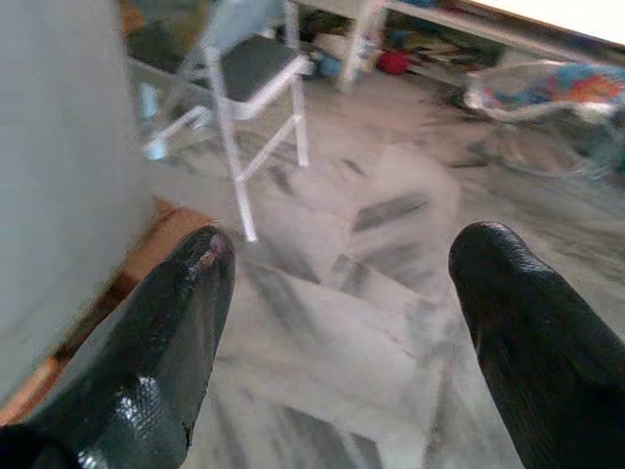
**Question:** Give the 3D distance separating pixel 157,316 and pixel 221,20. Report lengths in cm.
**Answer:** My estimate is 79.9 centimeters.

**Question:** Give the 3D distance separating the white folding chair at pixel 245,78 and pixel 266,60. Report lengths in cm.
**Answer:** My estimate is 12.8 centimeters.

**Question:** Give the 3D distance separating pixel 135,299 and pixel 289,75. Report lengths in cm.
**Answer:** My estimate is 106.0 centimeters.

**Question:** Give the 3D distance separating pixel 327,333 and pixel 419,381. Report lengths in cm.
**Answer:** My estimate is 23.9 centimeters.

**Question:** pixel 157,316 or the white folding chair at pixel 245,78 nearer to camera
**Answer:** Pixel 157,316.

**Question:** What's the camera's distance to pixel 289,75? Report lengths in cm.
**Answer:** It's about 104.1 centimeters away.

